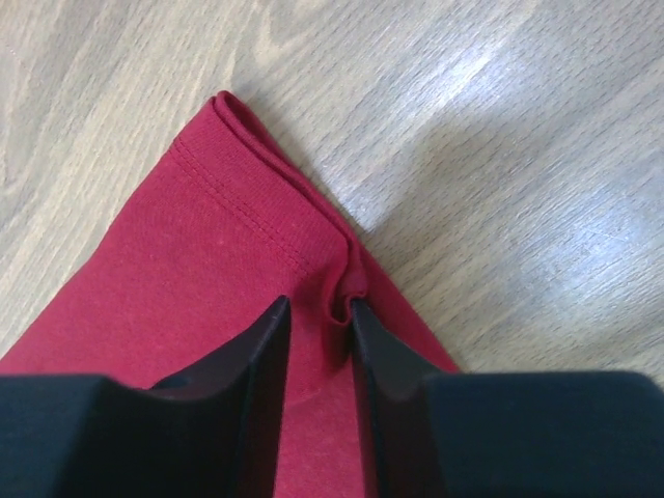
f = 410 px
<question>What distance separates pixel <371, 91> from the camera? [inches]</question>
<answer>5.2 in</answer>
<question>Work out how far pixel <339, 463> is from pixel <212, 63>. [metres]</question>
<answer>0.167 m</answer>
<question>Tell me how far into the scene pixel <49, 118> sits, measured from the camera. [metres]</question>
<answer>0.175 m</answer>
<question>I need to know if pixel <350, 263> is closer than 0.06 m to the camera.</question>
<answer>no</answer>
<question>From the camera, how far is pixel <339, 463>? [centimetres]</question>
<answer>17.2 cm</answer>
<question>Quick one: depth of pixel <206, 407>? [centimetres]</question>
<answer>5.5 cm</answer>
